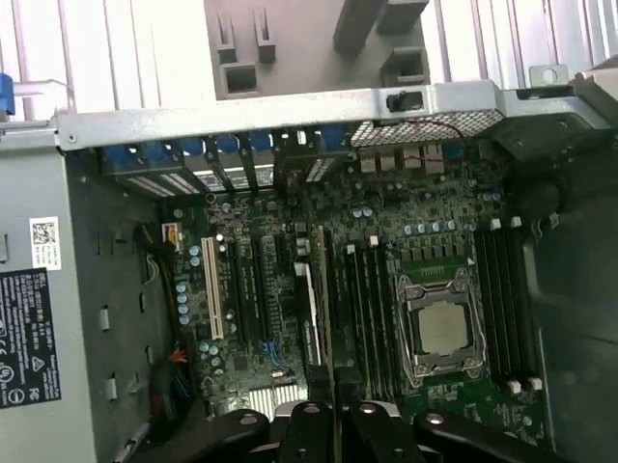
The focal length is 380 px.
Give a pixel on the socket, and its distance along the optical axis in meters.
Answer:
(439, 329), 0.345 meters

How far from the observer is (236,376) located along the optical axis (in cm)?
33.4

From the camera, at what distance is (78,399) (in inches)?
7.25

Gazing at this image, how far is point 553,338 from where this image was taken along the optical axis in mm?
338

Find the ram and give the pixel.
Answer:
(323, 290)

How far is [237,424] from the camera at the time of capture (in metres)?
0.106

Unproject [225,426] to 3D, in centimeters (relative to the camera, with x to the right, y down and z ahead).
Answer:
(-2.2, 5.2, 10.4)

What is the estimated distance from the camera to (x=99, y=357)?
0.201 meters

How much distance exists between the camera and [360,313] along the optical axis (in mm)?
344

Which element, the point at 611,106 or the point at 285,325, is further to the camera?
the point at 285,325

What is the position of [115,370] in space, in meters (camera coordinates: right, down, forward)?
(-0.110, 0.077, 0.217)

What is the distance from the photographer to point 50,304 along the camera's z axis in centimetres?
18.4

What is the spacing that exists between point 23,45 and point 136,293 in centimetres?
26.6

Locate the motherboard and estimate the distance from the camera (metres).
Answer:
(425, 217), 0.355 metres

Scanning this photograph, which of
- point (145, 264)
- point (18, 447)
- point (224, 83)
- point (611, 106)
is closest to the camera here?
point (18, 447)

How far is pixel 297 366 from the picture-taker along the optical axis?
339mm

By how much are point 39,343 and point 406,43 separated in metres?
0.378

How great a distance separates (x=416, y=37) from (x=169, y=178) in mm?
279

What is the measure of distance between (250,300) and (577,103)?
0.274 meters

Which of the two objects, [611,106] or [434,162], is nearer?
[611,106]
